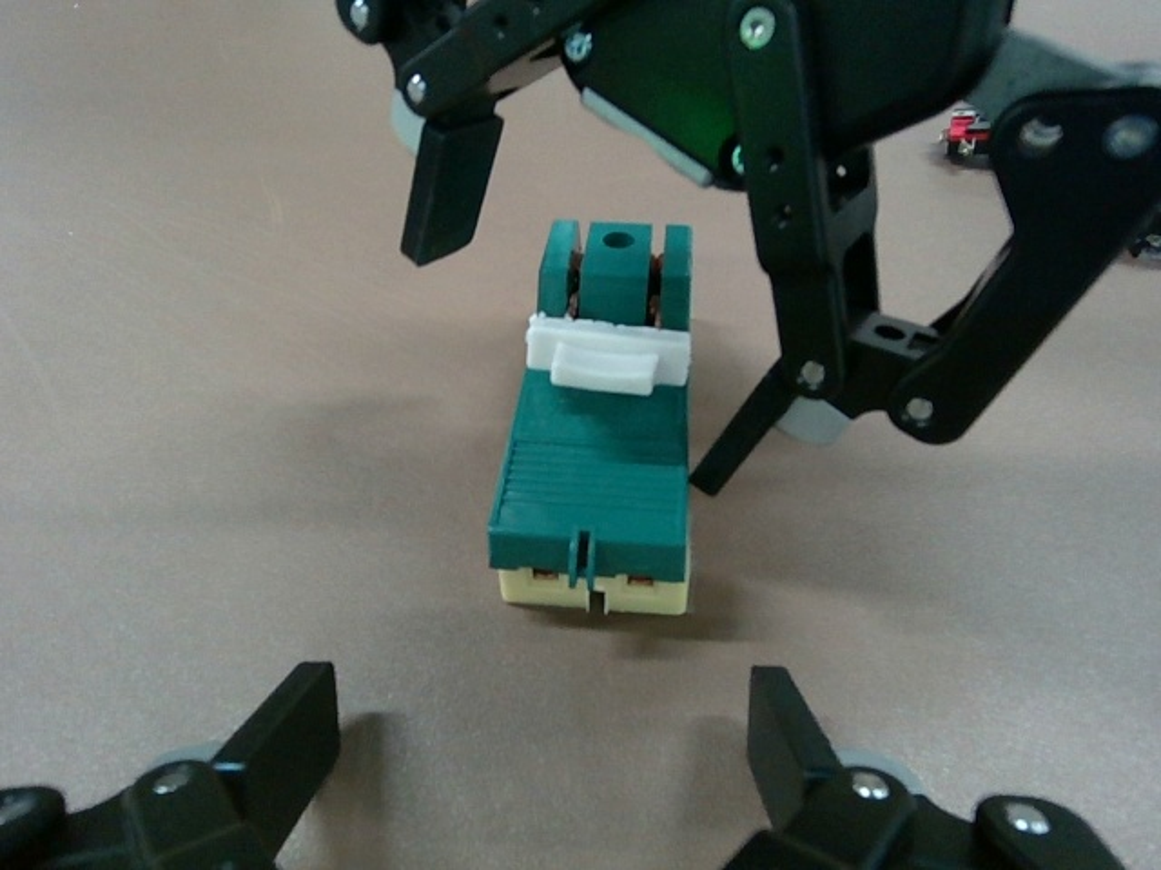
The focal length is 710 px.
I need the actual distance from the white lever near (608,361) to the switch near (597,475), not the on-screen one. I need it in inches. 1 inch.
